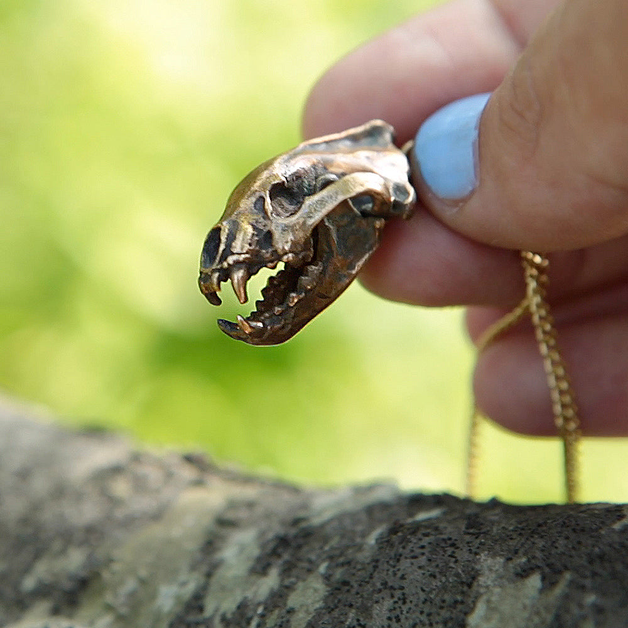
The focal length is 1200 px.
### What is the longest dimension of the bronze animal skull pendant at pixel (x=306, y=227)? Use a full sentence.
In the real world, the longest dimension of the bronze animal skull pendant at pixel (x=306, y=227) is about 0.031 m.

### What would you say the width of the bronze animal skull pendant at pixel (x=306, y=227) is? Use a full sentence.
The true width of the bronze animal skull pendant at pixel (x=306, y=227) is 0.017 m.

